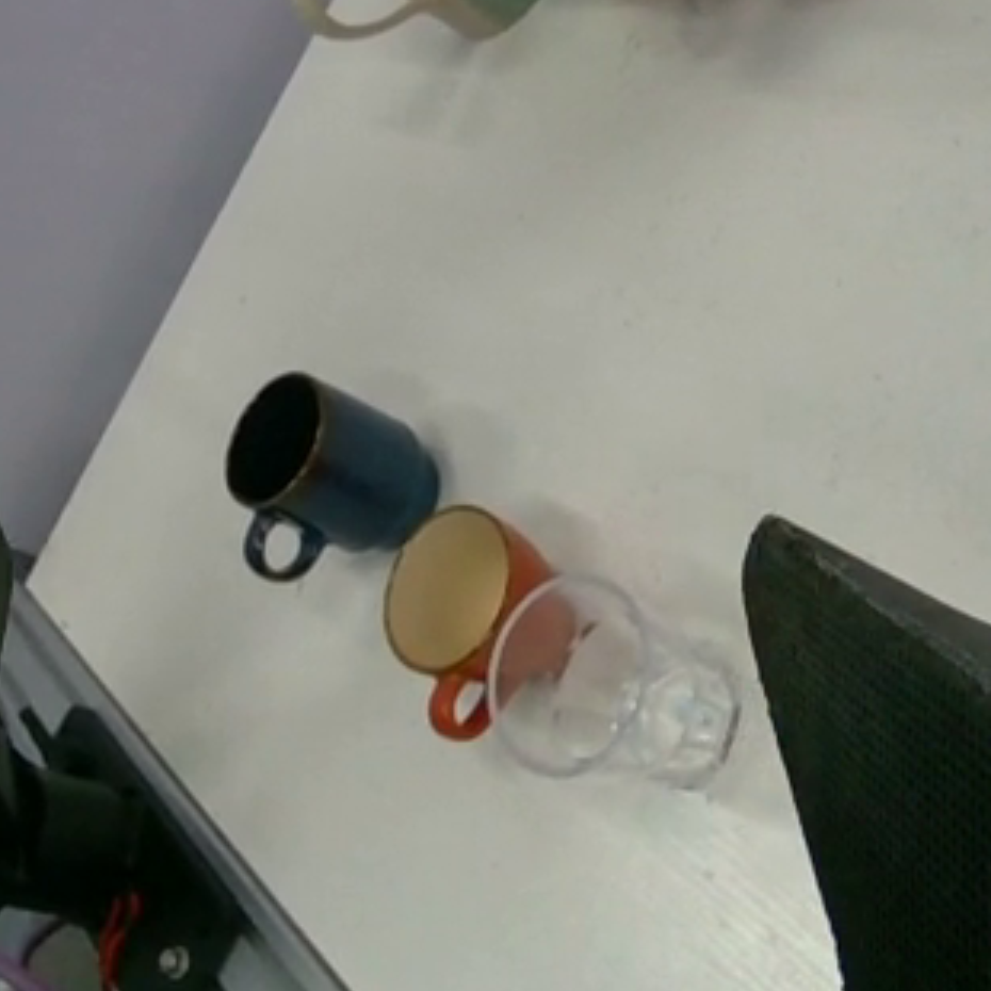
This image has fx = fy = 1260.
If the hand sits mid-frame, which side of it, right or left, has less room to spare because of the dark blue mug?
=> left
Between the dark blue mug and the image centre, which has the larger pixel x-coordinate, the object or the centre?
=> the centre
